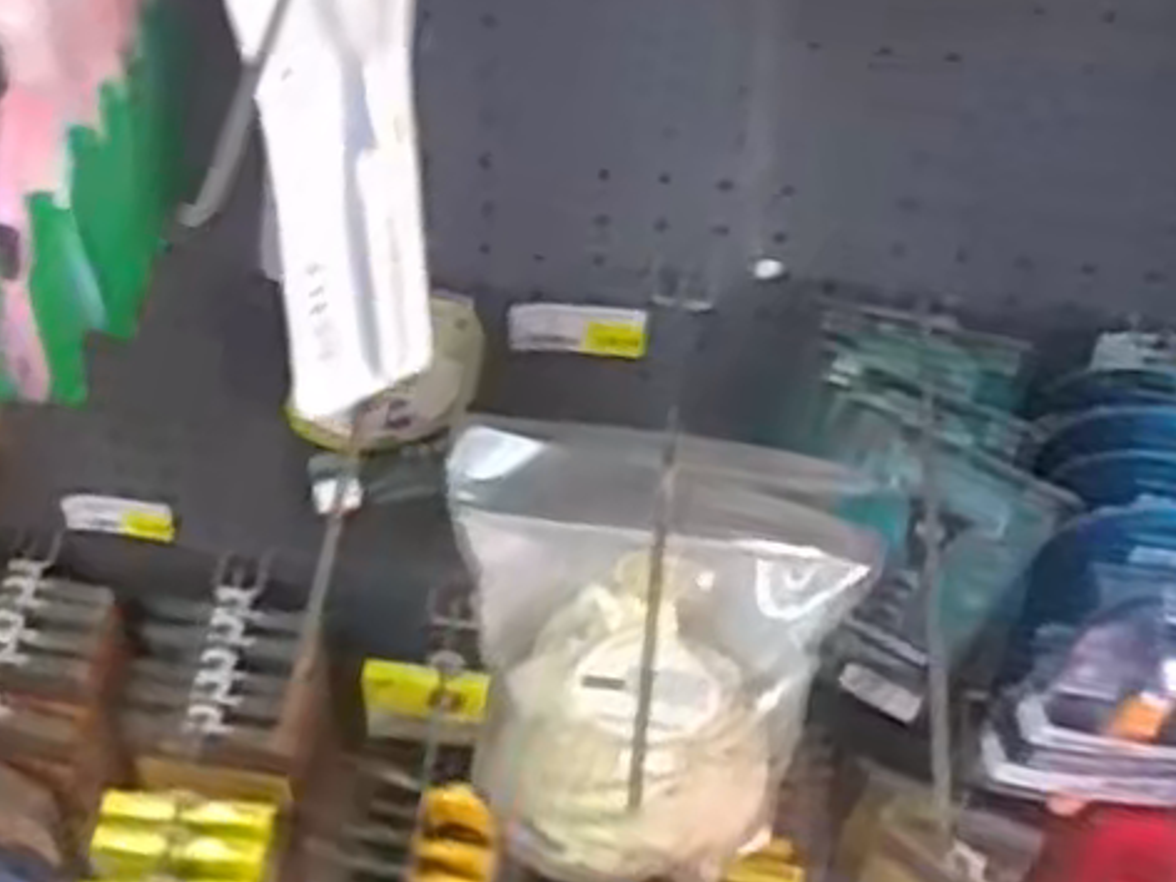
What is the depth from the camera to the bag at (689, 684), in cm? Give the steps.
Opposite edges: (695, 436), (695, 881)
Physical size across the line of sight: about 18.9 cm
Size in pixels = 881 - 436 = 445 px
Focal length: about 1610 px
Depth = focal length * physical size / size in pixels = 1610 * 18.9 / 445 = 68.4 cm
